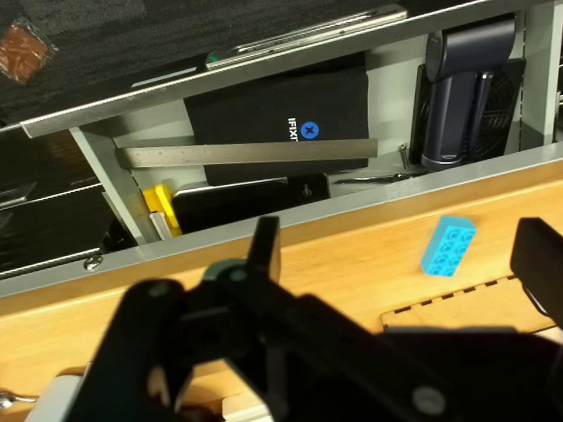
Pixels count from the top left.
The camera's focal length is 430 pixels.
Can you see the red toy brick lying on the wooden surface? There is a toy brick on the wooden surface, but it is blue, not red.
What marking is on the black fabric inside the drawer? White lettering and a round blue logo
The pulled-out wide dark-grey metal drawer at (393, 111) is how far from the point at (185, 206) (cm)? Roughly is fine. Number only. 29
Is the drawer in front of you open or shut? The drawer is open, with its contents showing.
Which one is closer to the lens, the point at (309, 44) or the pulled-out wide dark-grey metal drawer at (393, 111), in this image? point at (309, 44)
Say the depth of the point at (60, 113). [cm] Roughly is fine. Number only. 47
